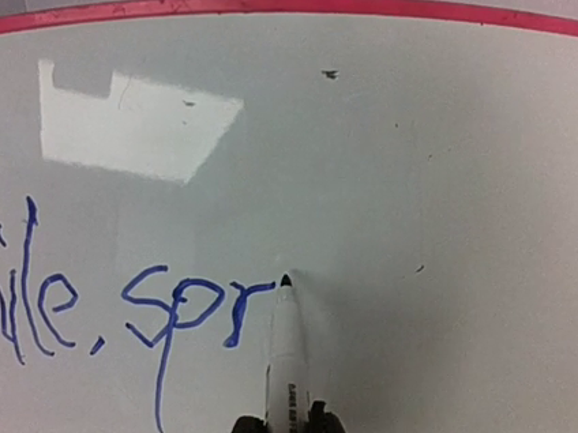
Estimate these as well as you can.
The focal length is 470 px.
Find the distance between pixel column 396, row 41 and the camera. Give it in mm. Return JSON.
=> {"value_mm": 134}
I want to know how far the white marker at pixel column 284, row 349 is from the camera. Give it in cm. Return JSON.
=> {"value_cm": 11.8}
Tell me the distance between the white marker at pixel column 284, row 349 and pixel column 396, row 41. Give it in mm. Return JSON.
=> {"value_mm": 95}
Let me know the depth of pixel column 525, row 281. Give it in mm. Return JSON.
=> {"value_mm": 151}
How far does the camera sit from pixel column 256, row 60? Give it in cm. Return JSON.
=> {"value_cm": 13.4}
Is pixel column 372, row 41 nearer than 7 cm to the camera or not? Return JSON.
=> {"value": false}
